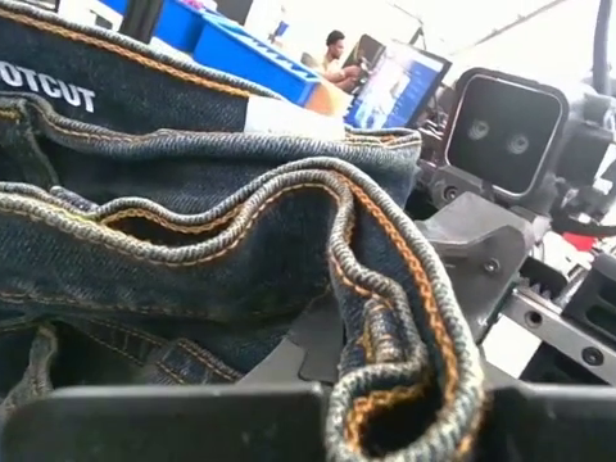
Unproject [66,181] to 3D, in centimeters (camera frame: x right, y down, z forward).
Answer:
(-6.9, -1.4, 11.8)

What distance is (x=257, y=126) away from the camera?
11.9 cm

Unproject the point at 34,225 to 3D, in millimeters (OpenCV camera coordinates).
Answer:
(-65, -1, 99)

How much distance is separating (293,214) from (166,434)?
0.074 metres

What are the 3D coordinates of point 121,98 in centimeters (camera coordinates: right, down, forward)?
(-5.4, -3.8, 12.0)

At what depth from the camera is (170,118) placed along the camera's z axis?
0.122 m

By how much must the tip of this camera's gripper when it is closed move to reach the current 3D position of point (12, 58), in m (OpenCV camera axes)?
(-0.096, -0.068, 0.009)

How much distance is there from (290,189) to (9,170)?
0.083m

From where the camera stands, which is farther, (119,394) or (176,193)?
(176,193)

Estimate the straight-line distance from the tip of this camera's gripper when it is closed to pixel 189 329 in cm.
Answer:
4.9

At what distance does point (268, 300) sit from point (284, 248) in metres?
0.018

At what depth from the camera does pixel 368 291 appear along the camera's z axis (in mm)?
84

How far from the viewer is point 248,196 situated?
102 millimetres

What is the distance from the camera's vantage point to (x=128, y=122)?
12.2 centimetres

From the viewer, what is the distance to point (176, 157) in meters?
0.111

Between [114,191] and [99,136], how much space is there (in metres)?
0.015

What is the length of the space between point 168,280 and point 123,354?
0.037 metres

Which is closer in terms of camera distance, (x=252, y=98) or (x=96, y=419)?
(x=96, y=419)

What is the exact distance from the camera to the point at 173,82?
11.9cm

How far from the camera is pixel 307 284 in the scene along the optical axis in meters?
0.119

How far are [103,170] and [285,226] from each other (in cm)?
5.4

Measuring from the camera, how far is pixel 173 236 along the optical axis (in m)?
0.107
